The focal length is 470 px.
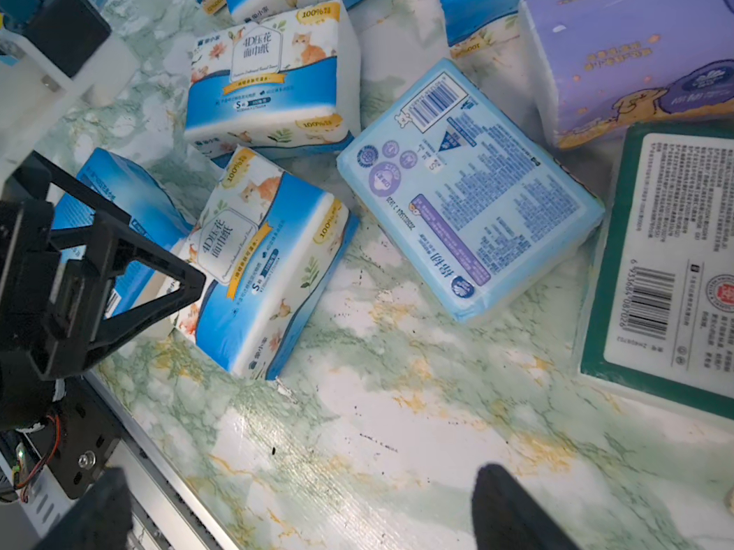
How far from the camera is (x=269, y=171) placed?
319mm

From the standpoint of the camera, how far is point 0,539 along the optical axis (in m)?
0.39

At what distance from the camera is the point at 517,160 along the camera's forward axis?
29.1 centimetres

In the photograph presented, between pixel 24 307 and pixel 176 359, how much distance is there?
0.686ft

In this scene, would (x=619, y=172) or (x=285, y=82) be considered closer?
(x=619, y=172)

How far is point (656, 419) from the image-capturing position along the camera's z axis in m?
0.31

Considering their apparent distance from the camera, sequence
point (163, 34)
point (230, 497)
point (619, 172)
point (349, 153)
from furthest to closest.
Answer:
point (163, 34), point (230, 497), point (349, 153), point (619, 172)

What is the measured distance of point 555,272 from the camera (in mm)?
329

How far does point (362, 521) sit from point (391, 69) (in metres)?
0.32

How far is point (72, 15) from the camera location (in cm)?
18.3

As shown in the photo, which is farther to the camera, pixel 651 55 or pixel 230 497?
pixel 230 497

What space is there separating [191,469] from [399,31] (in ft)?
1.22

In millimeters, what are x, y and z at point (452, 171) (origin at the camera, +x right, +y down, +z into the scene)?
(51, -61, 298)

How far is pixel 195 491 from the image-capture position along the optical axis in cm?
35.9

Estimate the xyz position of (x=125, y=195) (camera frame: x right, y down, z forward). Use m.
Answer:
(-0.193, -0.060, 0.346)

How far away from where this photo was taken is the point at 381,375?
0.34 m

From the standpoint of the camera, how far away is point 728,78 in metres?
0.27

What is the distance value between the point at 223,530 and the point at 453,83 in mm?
336

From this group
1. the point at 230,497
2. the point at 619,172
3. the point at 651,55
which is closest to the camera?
the point at 651,55

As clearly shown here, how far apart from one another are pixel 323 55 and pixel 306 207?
105 millimetres

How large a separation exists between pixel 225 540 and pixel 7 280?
0.826 ft

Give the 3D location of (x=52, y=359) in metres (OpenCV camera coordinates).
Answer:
(-0.134, 0.034, 0.184)

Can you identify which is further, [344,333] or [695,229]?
[344,333]
